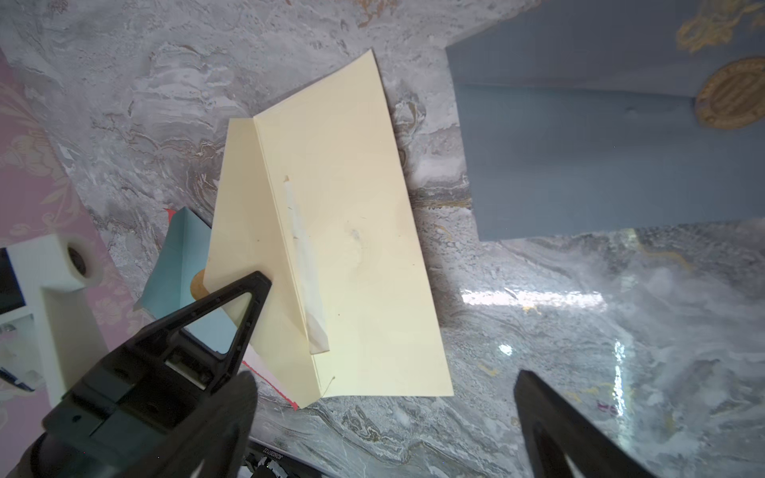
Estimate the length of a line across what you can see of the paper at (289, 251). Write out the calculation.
Real size ≈ 15.3 cm
Opposite edges: (205, 271), (413, 222)
Size in pixels = √((413 − 205)² + (271 − 222)²) = 214 px
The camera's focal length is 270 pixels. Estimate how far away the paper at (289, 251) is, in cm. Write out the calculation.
Distance = focal length × real size / size in pixels = 270 × 15.3 / 214 = 19.3 cm
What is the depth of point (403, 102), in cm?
17.1
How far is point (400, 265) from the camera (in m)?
0.203
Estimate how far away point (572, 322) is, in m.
0.171
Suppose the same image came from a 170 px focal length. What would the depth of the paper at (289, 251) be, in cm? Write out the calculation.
Distance = focal length × real size / size in pixels = 170 × 15.3 / 214 = 12.2 cm
